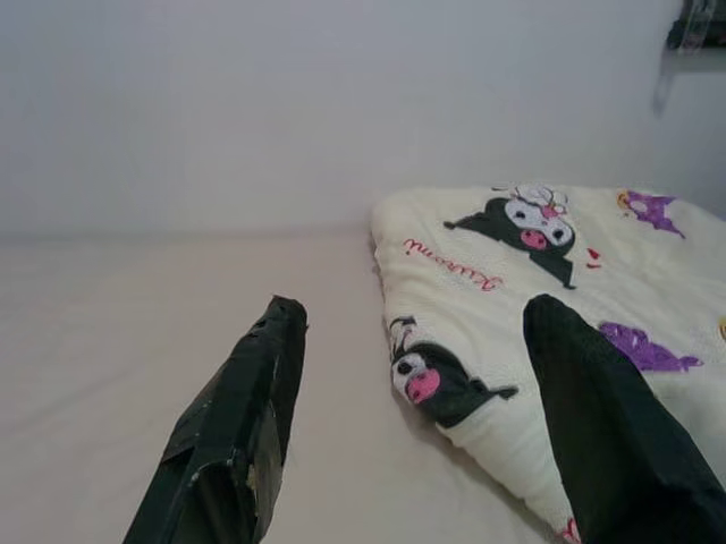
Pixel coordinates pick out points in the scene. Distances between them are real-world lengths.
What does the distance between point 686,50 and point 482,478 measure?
0.846 m

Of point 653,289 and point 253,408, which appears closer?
point 253,408

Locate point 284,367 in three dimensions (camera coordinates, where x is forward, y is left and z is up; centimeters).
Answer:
(8.3, 1.5, -1.7)

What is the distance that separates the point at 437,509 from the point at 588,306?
1.106 ft

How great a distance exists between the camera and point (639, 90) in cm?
84.2

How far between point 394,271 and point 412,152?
0.921 ft

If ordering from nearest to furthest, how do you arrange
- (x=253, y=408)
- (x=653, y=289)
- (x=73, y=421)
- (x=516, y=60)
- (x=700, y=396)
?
(x=253, y=408) < (x=700, y=396) < (x=73, y=421) < (x=653, y=289) < (x=516, y=60)

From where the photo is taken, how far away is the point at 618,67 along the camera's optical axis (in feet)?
2.699

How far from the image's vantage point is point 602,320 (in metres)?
0.572

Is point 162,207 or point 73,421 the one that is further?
point 162,207

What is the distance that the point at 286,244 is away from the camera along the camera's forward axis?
831 millimetres

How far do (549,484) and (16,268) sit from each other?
84.8 centimetres

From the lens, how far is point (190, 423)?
0.230ft

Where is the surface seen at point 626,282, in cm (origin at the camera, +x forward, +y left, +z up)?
(65.2, -36.6, -1.6)

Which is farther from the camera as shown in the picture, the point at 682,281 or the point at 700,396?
the point at 682,281

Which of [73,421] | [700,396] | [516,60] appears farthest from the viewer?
[516,60]

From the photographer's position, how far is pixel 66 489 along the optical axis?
423 mm

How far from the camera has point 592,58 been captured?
0.812 meters

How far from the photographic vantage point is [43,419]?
19.19 inches

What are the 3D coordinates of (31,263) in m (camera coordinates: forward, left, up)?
(0.775, 0.570, 0.014)

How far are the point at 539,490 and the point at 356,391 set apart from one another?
0.217 metres

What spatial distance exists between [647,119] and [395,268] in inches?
23.61

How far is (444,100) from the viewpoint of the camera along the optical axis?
2.639 feet
